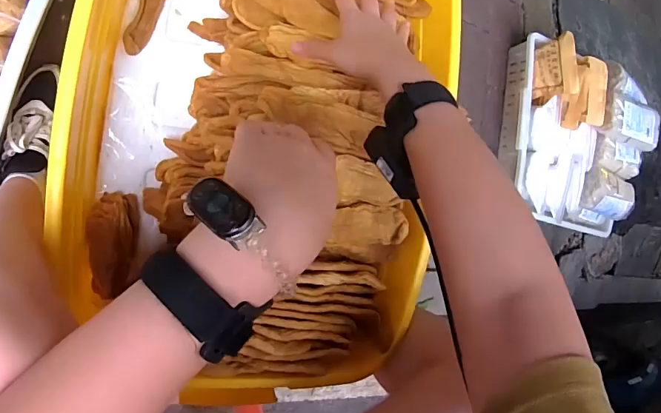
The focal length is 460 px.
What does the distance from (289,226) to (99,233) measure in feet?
1.167

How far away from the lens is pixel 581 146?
873mm

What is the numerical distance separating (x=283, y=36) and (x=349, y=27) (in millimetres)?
107

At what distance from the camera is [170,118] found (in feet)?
1.847

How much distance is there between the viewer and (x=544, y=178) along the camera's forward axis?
0.855m

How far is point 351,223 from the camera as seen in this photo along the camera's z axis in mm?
508

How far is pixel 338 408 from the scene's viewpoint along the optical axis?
107.0 cm

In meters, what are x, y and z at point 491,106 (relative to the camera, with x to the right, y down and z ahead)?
(0.357, -0.218, 0.937)

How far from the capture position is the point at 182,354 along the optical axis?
198 mm

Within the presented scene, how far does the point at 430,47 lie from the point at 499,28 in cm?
52.0

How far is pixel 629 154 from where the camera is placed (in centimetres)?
90.5

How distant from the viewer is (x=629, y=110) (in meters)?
0.802

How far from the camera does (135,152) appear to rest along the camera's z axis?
0.549 meters

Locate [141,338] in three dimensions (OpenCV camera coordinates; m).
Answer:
(-0.085, 0.061, 0.189)

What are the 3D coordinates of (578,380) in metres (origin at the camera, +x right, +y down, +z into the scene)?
(0.136, 0.087, 0.204)
